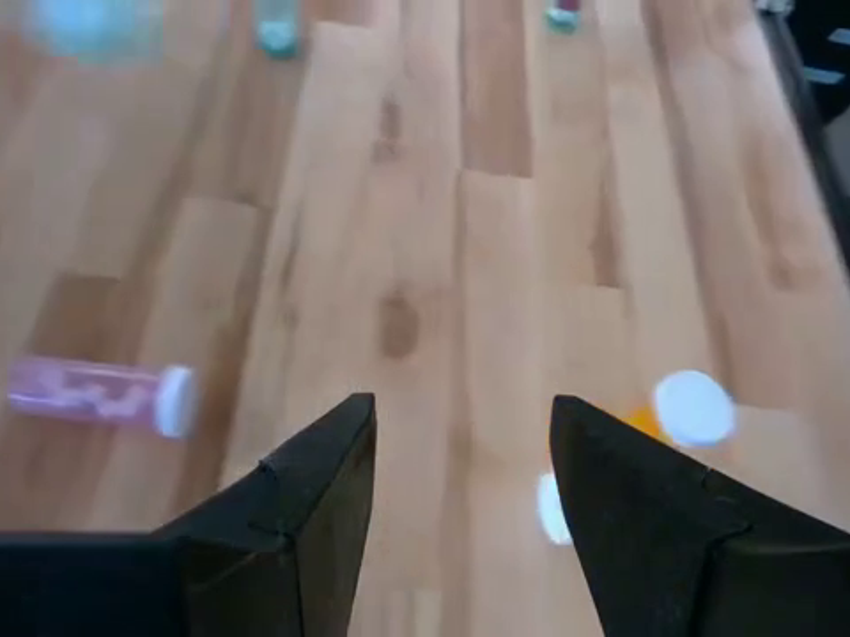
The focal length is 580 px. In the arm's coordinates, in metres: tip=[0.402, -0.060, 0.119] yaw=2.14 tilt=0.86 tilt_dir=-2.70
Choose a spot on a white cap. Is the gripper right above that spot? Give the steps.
White cap: pixel (176, 400)
Going straight down, the gripper lands at: (400, 535)
Gap right in the picture ~ -0.086 m
Gap up in the picture ~ 0.041 m
Picture right, in the arm's axes = (cos(yaw), sin(yaw)) = (cos(2.14), sin(2.14)) = (-0.539, 0.842)
Picture up, in the arm's axes = (-sin(yaw), cos(yaw)) = (-0.842, -0.539)
Move = gap right * picture right + gap up * picture up = -0.086 * (-0.539, 0.842) + 0.041 * (-0.842, -0.539) = (0.012, -0.095) m
New position = tip + move = (0.402, -0.060) + (0.012, -0.095) = (0.414, -0.155) m
Distance to move = sqrt(0.012**2 + (-0.095)**2) = 0.096 m
Lined up (within 0.02 m)? 0.096 >= 0.02, so no
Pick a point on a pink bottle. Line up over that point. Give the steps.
Pink bottle: pixel (73, 390)
Going straight down, the gripper lands at: (400, 535)
Gap right in the picture ~ -0.131 m
Gap up in the picture ~ 0.049 m
Picture right, in the arm's axes = (cos(yaw), sin(yaw)) = (cos(2.14), sin(2.14)) = (-0.539, 0.842)
Picture up, in the arm's axes = (-sin(yaw), cos(yaw)) = (-0.842, -0.539)
Move = gap right * picture right + gap up * picture up = -0.131 * (-0.539, 0.842) + 0.049 * (-0.842, -0.539) = (0.029, -0.137) m
New position = tip + move = (0.402, -0.060) + (0.029, -0.137) = (0.431, -0.197) m
Distance to move = sqrt(0.029**2 + (-0.137)**2) = 0.140 m
Lined up already (within 0.02 m)? 0.140 >= 0.02, so no
